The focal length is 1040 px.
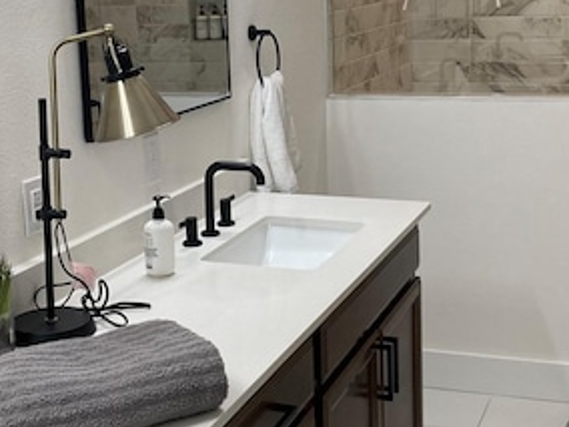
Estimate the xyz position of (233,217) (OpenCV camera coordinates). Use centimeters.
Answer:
(-13, 1, 273)

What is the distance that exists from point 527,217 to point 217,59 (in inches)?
50.5

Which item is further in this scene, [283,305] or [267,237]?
[267,237]

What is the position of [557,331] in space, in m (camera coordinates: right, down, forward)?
(0.93, 0.40, 3.60)

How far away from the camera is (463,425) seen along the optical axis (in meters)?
3.46

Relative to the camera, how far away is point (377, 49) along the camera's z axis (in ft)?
12.1

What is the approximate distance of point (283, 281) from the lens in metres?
2.16

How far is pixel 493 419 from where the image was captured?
11.5 feet

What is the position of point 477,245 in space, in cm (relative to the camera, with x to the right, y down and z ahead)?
(67, 11, 362)

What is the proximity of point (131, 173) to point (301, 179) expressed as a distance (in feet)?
3.92

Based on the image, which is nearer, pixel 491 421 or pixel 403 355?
pixel 403 355

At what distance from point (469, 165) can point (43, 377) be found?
2.34 m

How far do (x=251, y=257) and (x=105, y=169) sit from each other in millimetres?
518

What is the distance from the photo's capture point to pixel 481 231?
3599mm

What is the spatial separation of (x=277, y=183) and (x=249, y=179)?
9cm

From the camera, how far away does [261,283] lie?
2.16 metres

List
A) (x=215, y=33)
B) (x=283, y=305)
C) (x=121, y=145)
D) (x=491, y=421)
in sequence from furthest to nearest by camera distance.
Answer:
1. (x=491, y=421)
2. (x=215, y=33)
3. (x=121, y=145)
4. (x=283, y=305)

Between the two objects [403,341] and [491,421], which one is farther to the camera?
[491,421]

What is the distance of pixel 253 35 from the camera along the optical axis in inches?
121

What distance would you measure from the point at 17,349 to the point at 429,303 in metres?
2.20

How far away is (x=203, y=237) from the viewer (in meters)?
2.55

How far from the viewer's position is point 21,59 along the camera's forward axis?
199cm

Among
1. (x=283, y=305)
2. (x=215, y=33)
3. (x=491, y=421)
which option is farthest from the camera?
(x=491, y=421)
